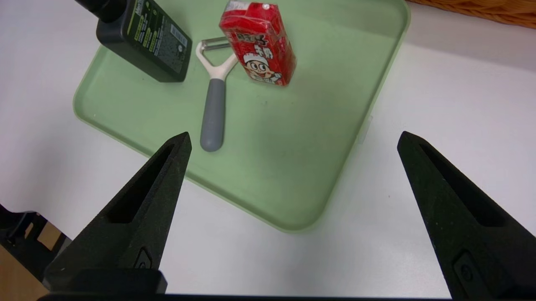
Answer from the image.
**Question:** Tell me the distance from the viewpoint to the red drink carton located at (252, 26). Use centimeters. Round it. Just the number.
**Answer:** 22

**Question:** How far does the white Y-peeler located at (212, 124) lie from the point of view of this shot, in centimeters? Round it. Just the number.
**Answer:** 30

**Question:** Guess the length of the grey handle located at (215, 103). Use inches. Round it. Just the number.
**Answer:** 3

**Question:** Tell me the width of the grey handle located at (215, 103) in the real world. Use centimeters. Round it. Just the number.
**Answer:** 2

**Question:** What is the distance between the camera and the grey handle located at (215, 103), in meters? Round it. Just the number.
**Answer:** 0.30

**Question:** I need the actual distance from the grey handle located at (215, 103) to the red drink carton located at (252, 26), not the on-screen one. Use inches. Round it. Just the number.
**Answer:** 4

